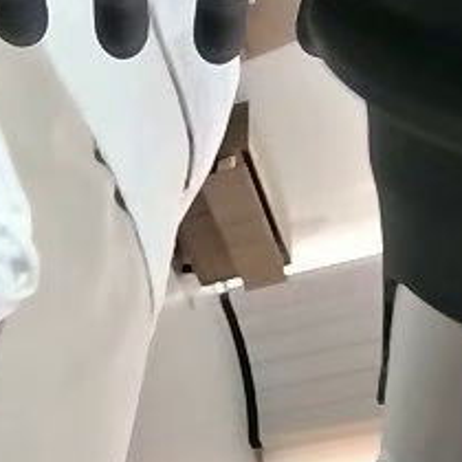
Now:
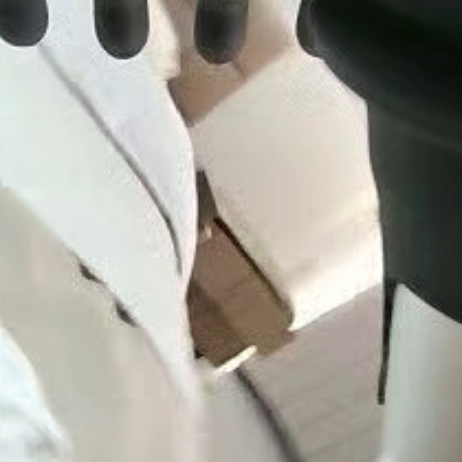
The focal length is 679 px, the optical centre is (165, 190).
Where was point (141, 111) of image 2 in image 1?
hidden
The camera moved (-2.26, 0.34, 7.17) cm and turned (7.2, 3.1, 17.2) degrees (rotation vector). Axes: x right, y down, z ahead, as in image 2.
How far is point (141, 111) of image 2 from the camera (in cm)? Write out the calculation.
Same point in image 1: hidden, so can't triangulate
Depth by eye ~ 101.2 cm
